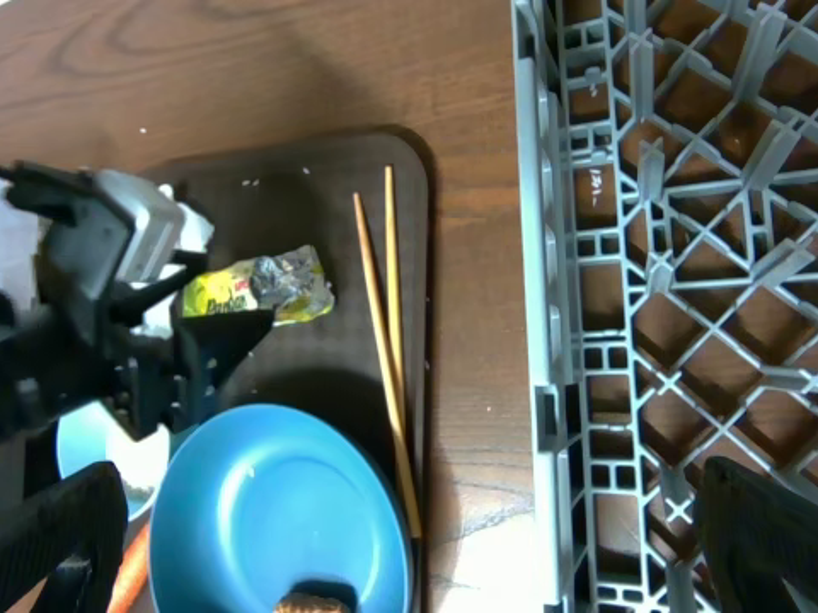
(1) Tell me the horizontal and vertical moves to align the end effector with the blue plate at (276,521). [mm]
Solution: 103 mm to the left and 244 mm down.
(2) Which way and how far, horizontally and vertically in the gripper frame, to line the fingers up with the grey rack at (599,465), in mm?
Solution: Go 105 mm to the right and 146 mm down.
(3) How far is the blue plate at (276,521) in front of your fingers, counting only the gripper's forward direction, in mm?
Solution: 230 mm ahead.
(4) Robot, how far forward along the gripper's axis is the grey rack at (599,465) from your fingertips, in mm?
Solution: 180 mm along the approach axis.
